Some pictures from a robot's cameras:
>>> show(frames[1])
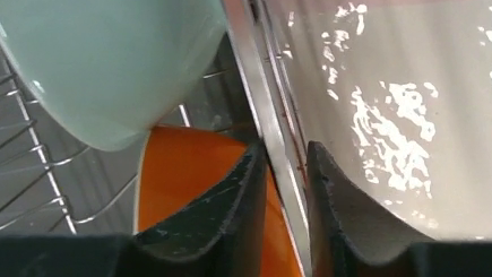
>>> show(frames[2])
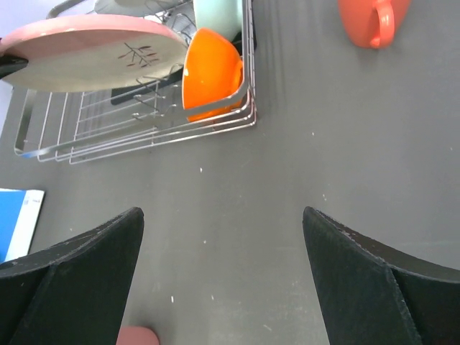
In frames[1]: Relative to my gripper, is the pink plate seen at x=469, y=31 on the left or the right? right
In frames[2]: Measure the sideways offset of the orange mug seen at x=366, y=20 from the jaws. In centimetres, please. right: 16.0 cm
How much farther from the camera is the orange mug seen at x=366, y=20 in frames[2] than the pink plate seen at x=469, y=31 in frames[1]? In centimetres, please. 9.8 cm
